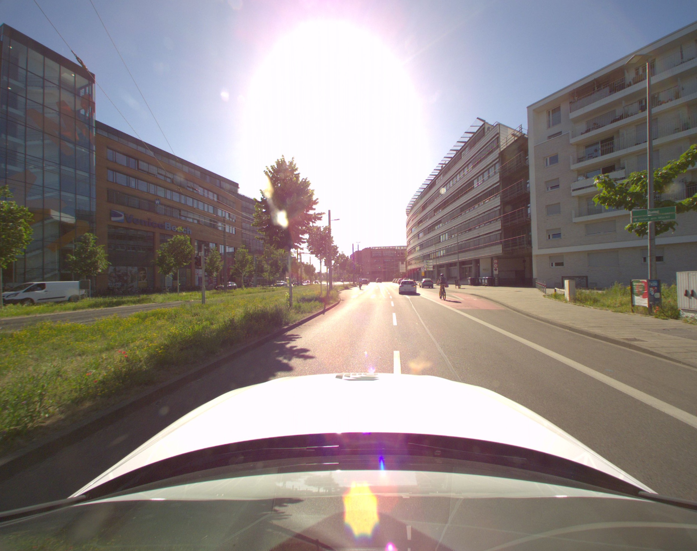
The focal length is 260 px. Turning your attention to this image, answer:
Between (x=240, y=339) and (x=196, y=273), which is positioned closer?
(x=240, y=339)

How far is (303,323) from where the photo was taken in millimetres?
8468

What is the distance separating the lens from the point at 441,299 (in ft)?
60.5

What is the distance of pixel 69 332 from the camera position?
7.60m

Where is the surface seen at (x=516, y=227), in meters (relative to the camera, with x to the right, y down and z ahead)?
(22.37, -6.23, 35.69)

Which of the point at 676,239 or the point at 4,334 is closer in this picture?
the point at 4,334

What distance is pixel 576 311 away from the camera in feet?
33.1

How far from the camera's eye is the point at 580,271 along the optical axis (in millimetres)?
27669

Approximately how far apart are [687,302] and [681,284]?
1.71 ft

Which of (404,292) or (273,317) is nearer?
(273,317)

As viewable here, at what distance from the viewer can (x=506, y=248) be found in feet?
114

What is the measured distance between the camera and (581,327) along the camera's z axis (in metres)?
7.32

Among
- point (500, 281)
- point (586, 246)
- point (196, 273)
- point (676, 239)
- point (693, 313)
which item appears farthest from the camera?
point (196, 273)

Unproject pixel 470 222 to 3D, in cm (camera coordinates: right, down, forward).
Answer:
(1959, -853, 4344)

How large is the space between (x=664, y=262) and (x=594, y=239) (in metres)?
5.16

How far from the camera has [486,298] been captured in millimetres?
19697

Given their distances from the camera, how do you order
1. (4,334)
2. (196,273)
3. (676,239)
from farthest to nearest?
(196,273)
(676,239)
(4,334)

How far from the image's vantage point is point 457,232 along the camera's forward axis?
48.6 m

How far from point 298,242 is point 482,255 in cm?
3662

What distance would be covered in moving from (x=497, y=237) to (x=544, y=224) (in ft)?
22.2

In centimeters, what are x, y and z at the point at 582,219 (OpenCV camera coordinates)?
(2341, -550, 2663)

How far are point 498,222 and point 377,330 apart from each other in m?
35.4

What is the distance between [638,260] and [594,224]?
4765mm
